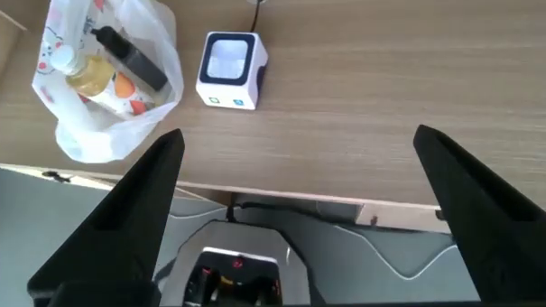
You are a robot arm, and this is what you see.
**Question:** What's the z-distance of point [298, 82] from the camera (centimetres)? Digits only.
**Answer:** 51.2

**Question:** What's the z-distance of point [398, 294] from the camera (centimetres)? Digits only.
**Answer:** 100.2

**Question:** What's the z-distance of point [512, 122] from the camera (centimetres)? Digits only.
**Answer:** 42.4

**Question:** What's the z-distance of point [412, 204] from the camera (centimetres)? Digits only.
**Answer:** 41.5

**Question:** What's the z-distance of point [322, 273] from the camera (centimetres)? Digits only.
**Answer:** 106.5

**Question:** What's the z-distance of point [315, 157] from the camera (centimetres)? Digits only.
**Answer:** 46.3

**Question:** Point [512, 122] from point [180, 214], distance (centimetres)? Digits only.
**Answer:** 112.9

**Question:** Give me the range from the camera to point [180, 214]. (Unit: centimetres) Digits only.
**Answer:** 123.0

